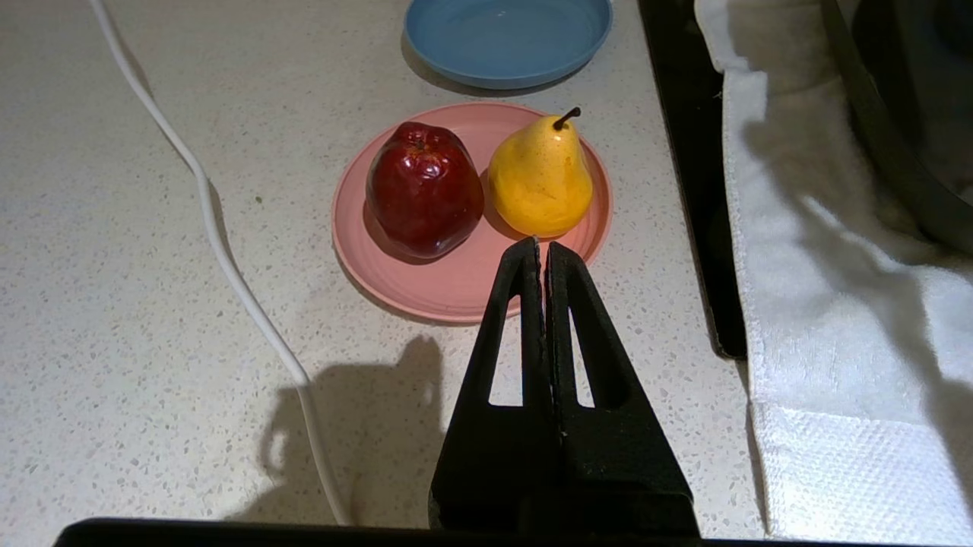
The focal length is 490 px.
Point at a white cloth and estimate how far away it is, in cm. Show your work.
Pixel: (856, 293)
Endpoints: (739, 284), (959, 255)
Apparent size = √((959 − 739)² + (284 − 255)²) = 222 px
Real size ≈ 14.2 cm
Depth = focal length × real size / apparent size = 490 × 14.2 / 222 = 31.3 cm
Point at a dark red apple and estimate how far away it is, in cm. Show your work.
Pixel: (423, 194)
Endpoints: (390, 138), (460, 243)
Apparent size = √((460 − 390)² + (243 − 138)²) = 126 px
Real size ≈ 7.7 cm
Depth = focal length × real size / apparent size = 490 × 7.7 / 126 = 29.9 cm
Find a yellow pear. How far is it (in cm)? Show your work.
Pixel: (538, 175)
Endpoints: (489, 184), (587, 168)
Apparent size = √((587 − 489)² + (184 − 168)²) = 99 px
Real size ≈ 6.2 cm
Depth = focal length × real size / apparent size = 490 × 6.2 / 99 = 30.7 cm
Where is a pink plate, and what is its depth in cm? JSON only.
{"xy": [437, 289], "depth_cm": 32.6}
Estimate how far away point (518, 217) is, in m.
0.316
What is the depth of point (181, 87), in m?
0.457
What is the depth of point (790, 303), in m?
0.306
